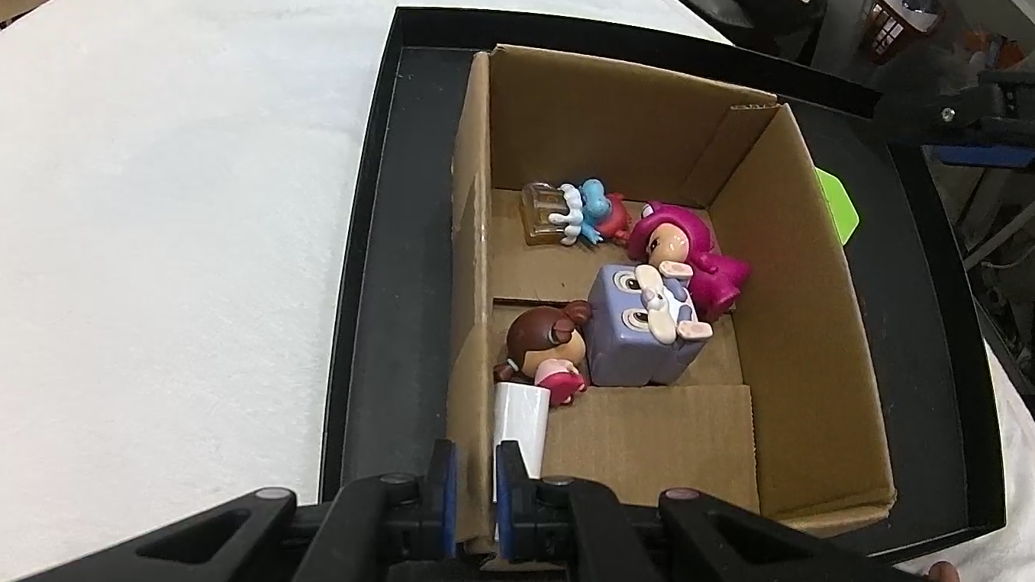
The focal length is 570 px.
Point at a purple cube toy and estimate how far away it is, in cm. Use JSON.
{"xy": [626, 355], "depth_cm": 23.6}
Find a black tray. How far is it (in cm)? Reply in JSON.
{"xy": [384, 420], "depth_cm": 25.3}
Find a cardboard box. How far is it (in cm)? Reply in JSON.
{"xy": [774, 423], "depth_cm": 23.4}
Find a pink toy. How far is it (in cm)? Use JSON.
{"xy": [672, 237], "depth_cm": 25.9}
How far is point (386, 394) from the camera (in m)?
0.259
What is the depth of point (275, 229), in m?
0.294
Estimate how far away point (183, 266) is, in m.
0.280
